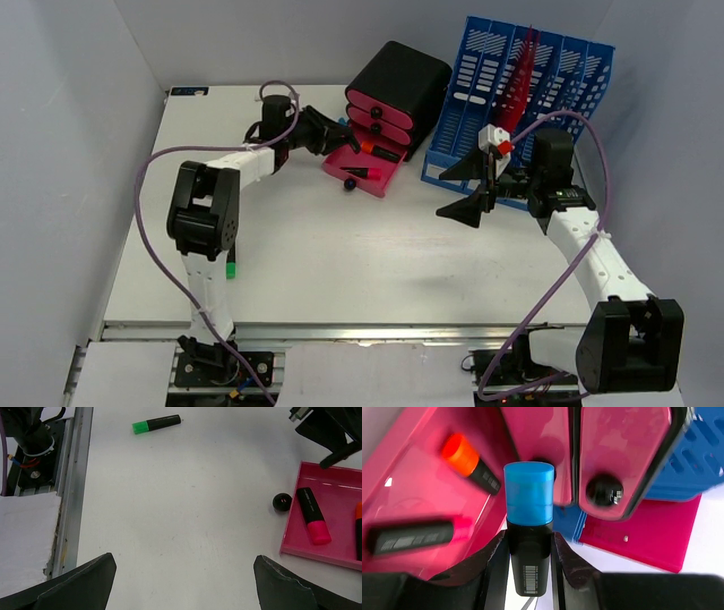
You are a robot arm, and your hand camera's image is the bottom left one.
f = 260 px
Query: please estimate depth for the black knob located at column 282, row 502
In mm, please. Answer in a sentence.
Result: From the viewpoint of this photo, the black knob located at column 282, row 502 is 406mm away.
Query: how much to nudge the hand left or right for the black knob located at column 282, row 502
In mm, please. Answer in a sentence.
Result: Measured left/right from the fingertips, the black knob located at column 282, row 502 sits 140mm to the right.
